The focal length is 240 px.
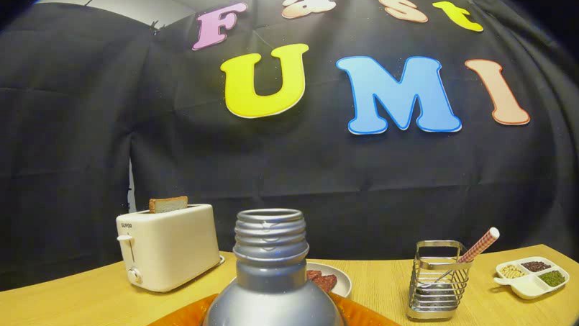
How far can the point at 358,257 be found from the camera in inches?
21.49

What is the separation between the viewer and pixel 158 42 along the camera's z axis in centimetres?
99.7

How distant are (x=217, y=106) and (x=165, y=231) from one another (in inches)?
21.65

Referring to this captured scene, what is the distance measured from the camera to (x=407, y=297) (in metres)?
0.23

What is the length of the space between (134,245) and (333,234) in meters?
0.47

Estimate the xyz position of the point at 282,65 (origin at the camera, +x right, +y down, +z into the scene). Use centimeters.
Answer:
(-1.6, -36.7, 71.2)

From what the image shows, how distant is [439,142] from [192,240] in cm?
64.9

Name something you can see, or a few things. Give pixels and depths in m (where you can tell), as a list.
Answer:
- metal wire caddy [436, 281]
- cream toaster [166, 245]: 0.338 m
- white divided dish [531, 278]

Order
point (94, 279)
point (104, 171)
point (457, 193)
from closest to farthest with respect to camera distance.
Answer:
point (94, 279)
point (457, 193)
point (104, 171)

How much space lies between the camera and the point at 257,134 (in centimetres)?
69.6

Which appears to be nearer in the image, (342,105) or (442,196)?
(442,196)

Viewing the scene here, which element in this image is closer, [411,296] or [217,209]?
[411,296]

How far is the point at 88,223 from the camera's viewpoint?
2.187 ft

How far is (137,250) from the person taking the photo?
1.011ft

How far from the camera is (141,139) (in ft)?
2.89

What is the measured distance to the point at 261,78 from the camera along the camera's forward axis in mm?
730

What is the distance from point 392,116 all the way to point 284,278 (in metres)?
0.61

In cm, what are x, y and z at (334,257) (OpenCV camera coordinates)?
(12.2, 27.7, 56.4)
